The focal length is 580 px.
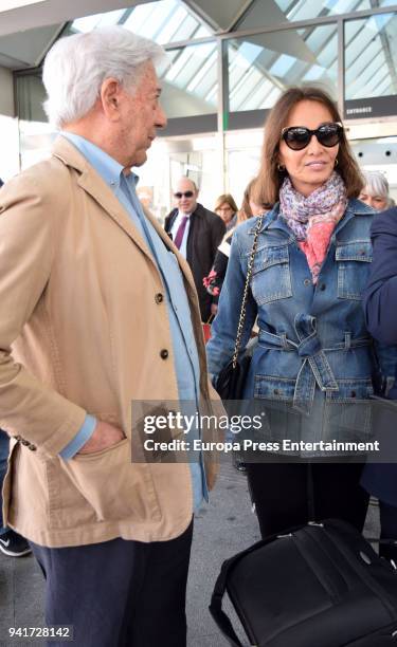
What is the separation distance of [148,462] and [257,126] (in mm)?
7932

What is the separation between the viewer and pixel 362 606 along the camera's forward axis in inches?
50.8

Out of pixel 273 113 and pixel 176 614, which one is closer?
pixel 176 614

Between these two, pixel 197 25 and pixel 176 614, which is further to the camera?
pixel 197 25

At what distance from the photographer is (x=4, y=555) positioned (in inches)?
109

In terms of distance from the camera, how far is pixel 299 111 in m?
1.80

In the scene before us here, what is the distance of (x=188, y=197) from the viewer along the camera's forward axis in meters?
5.97

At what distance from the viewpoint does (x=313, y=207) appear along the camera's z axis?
5.75 ft

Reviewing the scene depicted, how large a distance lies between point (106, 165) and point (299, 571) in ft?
3.54

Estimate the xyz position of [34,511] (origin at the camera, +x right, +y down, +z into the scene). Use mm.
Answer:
(-367, 421, 1296)

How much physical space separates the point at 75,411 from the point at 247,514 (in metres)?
2.27

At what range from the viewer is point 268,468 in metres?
1.79

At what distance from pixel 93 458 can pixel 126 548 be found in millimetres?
259

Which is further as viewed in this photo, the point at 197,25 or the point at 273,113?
the point at 197,25

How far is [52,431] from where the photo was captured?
117 cm

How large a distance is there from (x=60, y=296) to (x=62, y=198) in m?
0.20

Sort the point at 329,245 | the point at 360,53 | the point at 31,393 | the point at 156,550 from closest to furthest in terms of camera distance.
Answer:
1. the point at 31,393
2. the point at 156,550
3. the point at 329,245
4. the point at 360,53

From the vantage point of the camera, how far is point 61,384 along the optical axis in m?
1.25

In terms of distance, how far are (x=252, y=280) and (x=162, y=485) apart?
2.52 ft

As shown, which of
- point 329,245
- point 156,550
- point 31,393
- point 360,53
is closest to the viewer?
point 31,393

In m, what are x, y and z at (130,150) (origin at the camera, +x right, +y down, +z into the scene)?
(-0.16, -0.42, 1.41)

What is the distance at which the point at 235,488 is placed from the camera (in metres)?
3.56

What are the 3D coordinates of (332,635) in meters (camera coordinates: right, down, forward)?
(0.29, 0.68, 1.27)
